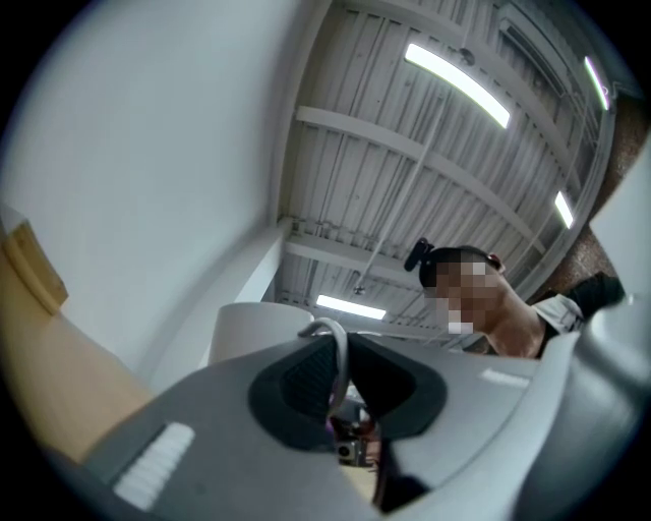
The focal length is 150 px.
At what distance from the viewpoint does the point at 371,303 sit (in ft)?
9.82

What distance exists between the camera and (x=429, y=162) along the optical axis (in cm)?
124.5

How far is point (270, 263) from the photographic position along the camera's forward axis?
1538 millimetres

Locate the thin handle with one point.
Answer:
(342, 351)

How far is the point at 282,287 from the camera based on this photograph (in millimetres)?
2943

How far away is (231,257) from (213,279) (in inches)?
10.13

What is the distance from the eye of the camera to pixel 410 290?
2.68 m

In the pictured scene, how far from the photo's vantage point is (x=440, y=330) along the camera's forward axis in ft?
10.42

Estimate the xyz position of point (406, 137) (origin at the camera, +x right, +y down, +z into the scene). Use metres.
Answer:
(0.663, -1.128, 1.125)

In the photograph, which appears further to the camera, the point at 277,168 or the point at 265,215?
the point at 265,215

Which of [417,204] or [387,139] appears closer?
[387,139]

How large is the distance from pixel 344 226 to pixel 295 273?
124.5 centimetres

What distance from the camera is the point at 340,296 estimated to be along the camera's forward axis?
294.2cm

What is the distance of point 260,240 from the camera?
1476mm

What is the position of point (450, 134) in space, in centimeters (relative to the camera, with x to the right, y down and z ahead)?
(129.5, -140.2, 118.4)

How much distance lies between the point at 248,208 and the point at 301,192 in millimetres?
787

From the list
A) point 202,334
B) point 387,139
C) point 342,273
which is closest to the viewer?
point 202,334

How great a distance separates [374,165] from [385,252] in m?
1.23
